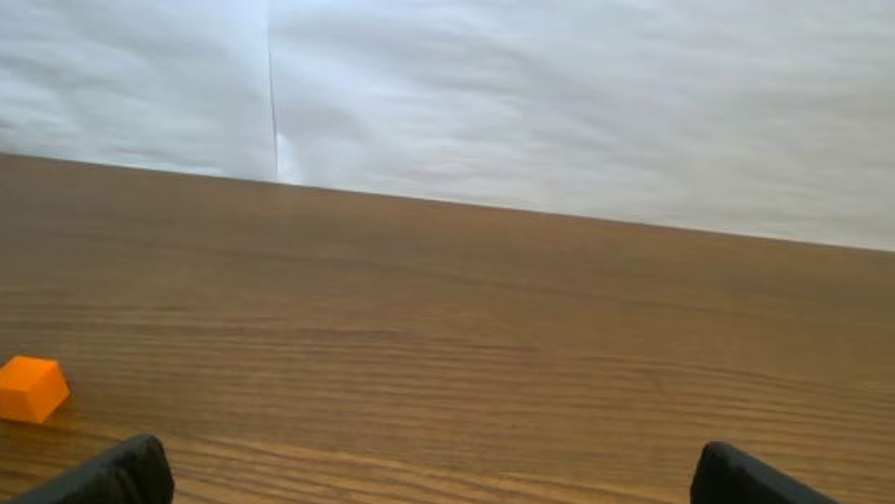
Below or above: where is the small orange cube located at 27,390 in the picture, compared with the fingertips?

In the picture, the small orange cube located at 27,390 is above the fingertips.

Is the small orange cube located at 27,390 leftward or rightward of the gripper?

Left, that's it.

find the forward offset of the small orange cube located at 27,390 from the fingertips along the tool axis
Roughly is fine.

Approx. 16 centimetres.

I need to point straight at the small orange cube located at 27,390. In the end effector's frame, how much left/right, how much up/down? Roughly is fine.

Shift 23 centimetres left and 11 centimetres down.

